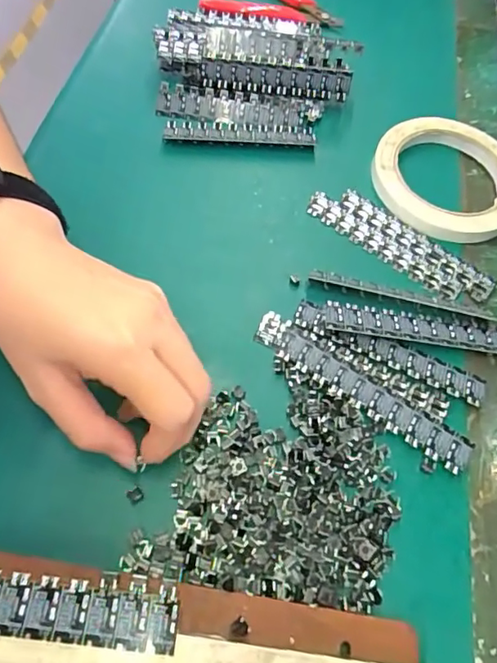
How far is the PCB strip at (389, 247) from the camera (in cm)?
34.7
